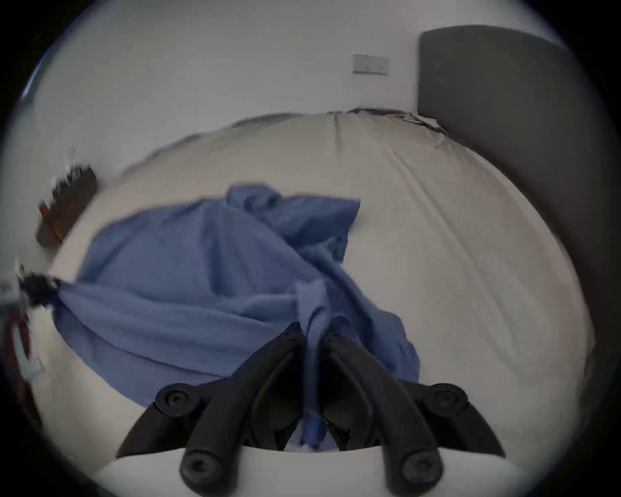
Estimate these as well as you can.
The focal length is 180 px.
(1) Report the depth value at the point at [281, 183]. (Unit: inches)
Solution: 10.9 in or so.
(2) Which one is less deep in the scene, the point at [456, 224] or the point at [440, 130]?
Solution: It's the point at [456, 224].
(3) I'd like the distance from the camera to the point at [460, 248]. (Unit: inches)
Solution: About 6.8 in from the camera.
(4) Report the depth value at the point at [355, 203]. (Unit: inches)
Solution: Roughly 8.0 in.
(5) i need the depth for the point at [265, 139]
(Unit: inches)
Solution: It's about 18.1 in away.
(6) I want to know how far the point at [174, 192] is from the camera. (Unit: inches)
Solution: Approximately 12.3 in.
